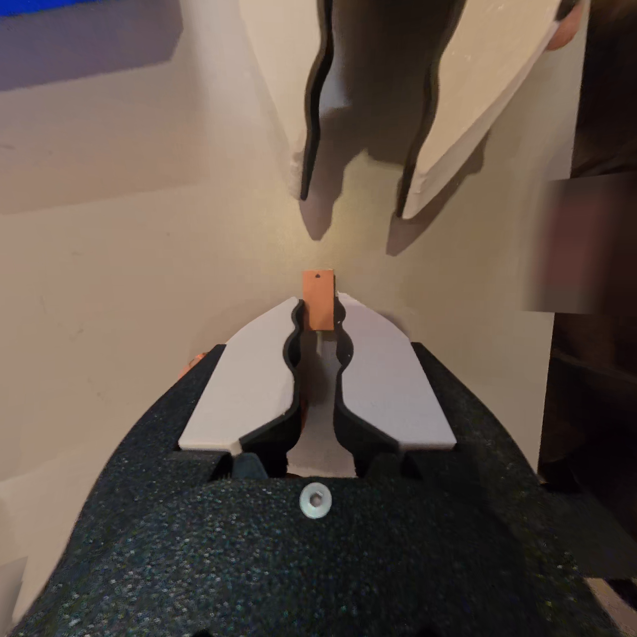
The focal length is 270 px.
**Question:** How far away from the viewer does the small orange tile at 318,299 sit? (in cm)
**Answer:** 14.2 centimeters

**Question:** Give the depth of the point at 569,522 relative to the camera. (in cm)
**Answer:** 25.8 centimeters

**Question:** Find the real distance, not the image one, between the point at 311,402 and the point at 602,431. (in cm)
**Answer:** 20.0 centimeters

